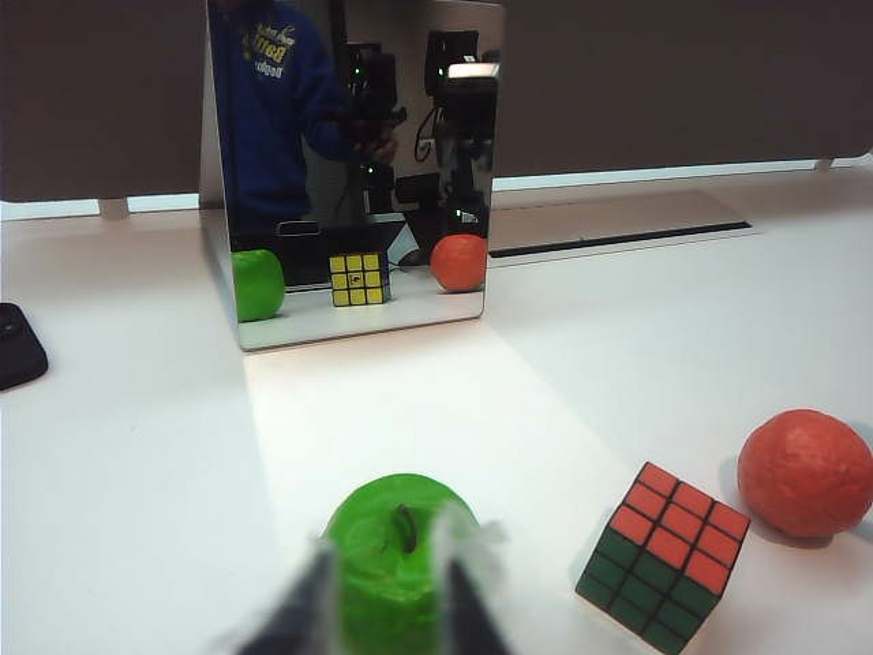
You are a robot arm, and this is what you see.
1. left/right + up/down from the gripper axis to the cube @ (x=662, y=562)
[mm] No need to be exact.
Right by 107 millimeters and down by 155 millimeters.
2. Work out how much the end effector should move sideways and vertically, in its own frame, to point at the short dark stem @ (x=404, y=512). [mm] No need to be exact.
Left by 11 millimeters and down by 116 millimeters.
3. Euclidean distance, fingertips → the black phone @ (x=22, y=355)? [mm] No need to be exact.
396 millimeters.
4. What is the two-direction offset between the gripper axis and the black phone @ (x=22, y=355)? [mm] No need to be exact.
Left by 262 millimeters and down by 126 millimeters.
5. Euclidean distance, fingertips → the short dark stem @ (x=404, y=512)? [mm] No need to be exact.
173 millimeters.
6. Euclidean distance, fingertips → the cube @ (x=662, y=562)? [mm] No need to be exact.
233 millimeters.
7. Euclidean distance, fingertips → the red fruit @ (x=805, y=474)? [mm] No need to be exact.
333 millimeters.
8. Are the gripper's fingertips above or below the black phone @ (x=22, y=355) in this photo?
Below.
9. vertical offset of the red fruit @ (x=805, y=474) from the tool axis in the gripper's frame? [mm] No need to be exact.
Down by 161 millimeters.
